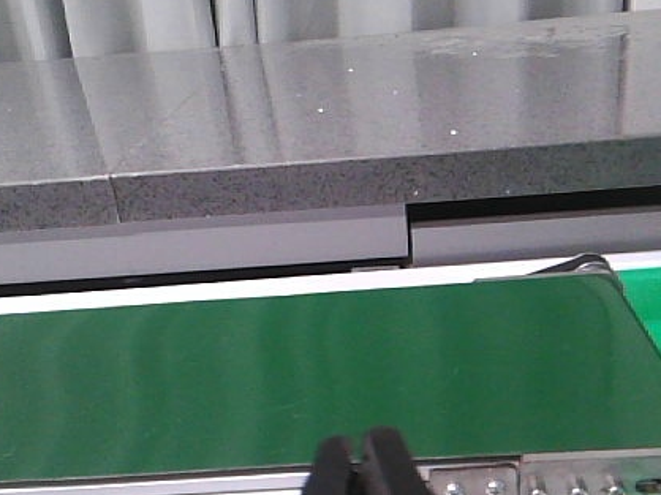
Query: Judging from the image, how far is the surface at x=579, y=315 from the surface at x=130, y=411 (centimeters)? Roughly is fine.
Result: About 22 centimetres, straight-line.
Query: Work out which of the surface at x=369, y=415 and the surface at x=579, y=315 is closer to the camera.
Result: The surface at x=369, y=415 is in front.
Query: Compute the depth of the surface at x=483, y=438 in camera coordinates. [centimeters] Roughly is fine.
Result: About 30 centimetres from the camera.
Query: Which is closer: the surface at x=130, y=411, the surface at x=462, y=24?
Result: Going with the surface at x=130, y=411.
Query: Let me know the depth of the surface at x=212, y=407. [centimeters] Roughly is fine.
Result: About 34 centimetres.
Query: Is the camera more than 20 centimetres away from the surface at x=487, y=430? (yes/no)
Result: yes
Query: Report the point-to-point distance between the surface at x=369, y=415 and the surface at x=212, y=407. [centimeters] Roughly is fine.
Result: About 7 centimetres apart.
